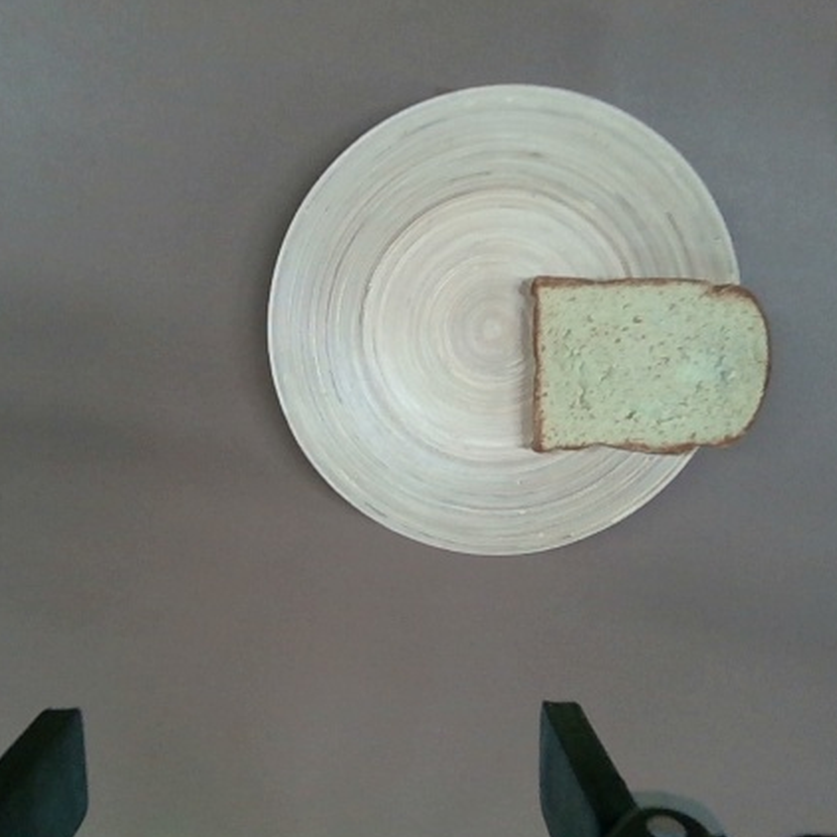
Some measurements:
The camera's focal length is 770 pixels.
### Measured against the bread near [647, 361], does the plate near [419, 324] sit left or right in the frame?
left

### To move toward the plate near [419, 324], should the gripper go up or down in the image?
up

